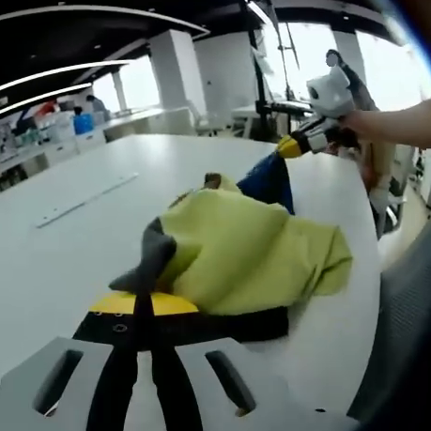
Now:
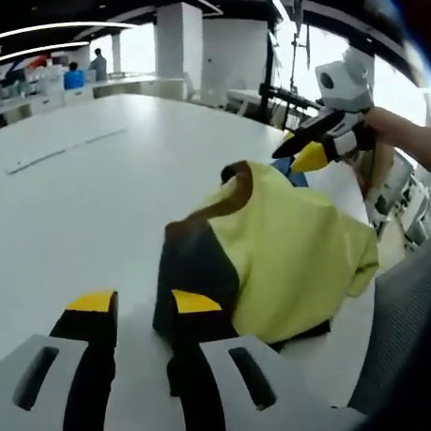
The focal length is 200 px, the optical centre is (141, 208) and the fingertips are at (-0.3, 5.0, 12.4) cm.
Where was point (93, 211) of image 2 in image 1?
[116, 257]
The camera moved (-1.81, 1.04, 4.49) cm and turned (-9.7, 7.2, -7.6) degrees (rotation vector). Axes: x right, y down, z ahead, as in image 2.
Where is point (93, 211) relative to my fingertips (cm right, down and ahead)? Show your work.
Match in image 1: (116, 257)
Lens distortion: small
Corrected for the turn = (116, 257) rotated by (9.7, -7.2, 7.6) degrees = (87, 218)
Shift in y = 218 - 211 = 7 px, too small to triangulate
Depth by eye ~ 22.5 cm
Right of the camera ~ -5.6 cm
Down from the camera ~ 0.3 cm
From the fingertips = (right, down, depth) - fingertips = (-5.6, 0.3, 22.5) - (-0.3, 5.0, 12.4) = (-5.3, -4.7, 10.1) cm
Would the fingertips close on that exact spot? no
